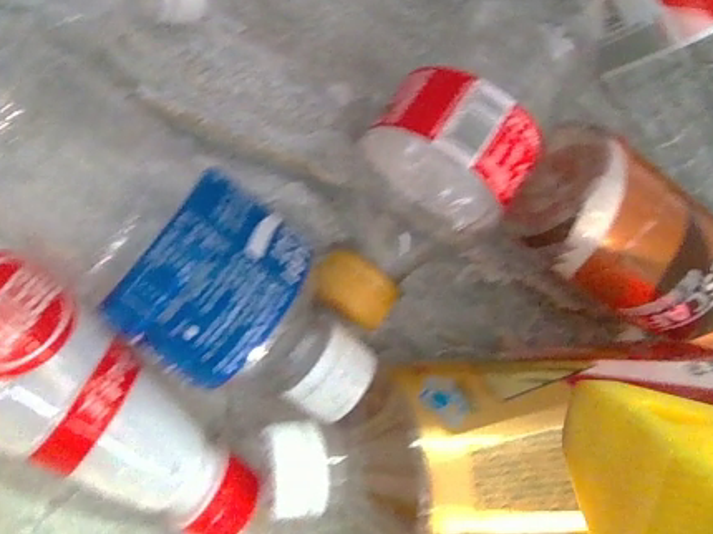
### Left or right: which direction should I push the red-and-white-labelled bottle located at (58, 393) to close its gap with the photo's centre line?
Right.

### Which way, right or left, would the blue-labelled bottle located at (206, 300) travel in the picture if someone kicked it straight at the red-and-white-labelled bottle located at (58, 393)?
Left.

